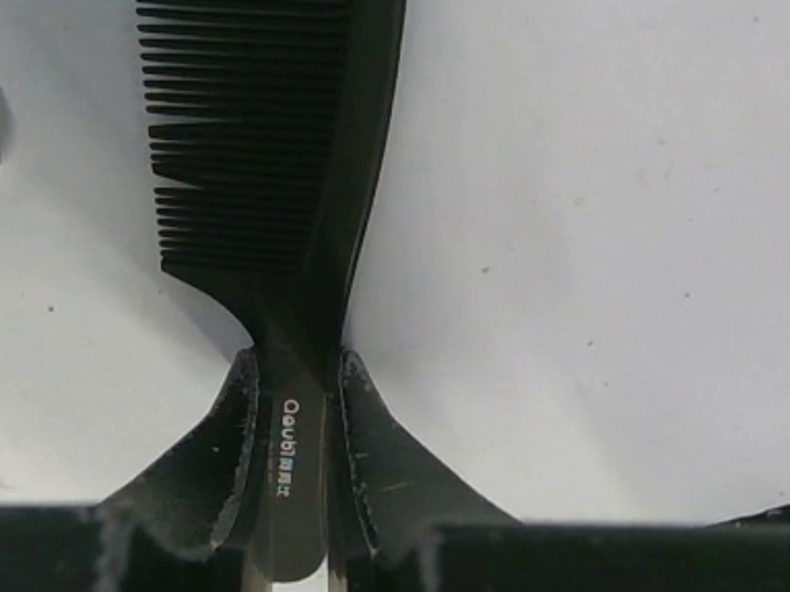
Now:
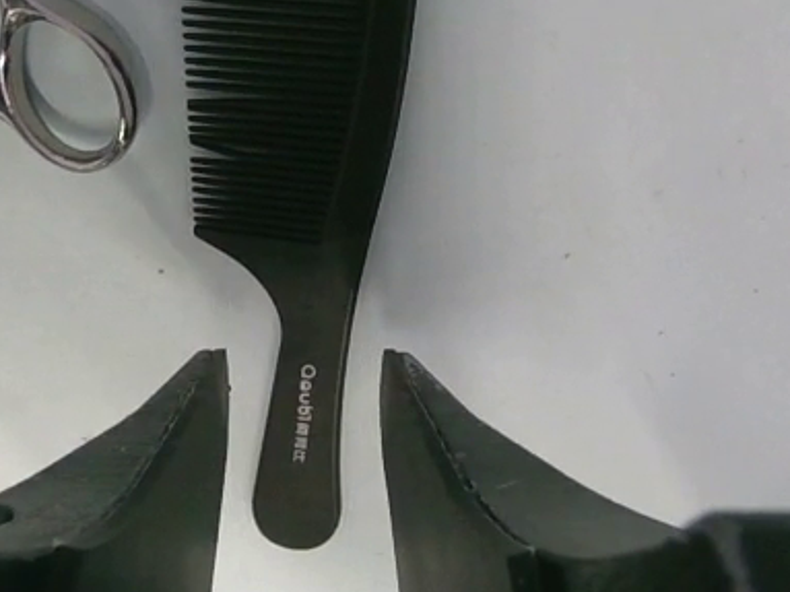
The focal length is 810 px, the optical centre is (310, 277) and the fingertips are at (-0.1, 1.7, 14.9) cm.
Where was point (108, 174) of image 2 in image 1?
out of view
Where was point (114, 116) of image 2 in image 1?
out of view
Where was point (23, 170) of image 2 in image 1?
out of view
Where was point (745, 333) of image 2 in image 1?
[679, 339]
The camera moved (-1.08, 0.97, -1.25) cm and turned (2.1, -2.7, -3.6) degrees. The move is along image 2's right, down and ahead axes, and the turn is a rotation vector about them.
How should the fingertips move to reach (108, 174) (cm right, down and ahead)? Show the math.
Same point in image 1: out of view, so can't triangulate
Depth ~ 14.9 cm
Right of the camera = (x - centre x) * depth / focal length = (108 - 310) * 14.9 / 810 = -3.7 cm
Down from the camera = (y - centre y) * depth / focal length = (174 - 277) * 14.9 / 810 = -1.9 cm
Offset = (right, down, depth) - fingertips = (-3.7, -1.9, 14.9) - (-0.1, 1.7, 14.9) = (-3.6, -3.6, 0.0) cm
Is that point where the fingertips would close? no
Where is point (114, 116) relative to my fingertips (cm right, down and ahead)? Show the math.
Same point in image 1: out of view, so can't triangulate
Depth ~ 14.0 cm
Right of the camera = (x - centre x) * depth / focal length = (114 - 310) * 14.0 / 810 = -3.4 cm
Down from the camera = (y - centre y) * depth / focal length = (116 - 277) * 14.0 / 810 = -2.8 cm
Offset = (right, down, depth) - fingertips = (-3.4, -2.8, 14.0) - (-0.1, 1.7, 14.9) = (-3.3, -4.5, -0.9) cm
Is that point where the fingertips would close? no
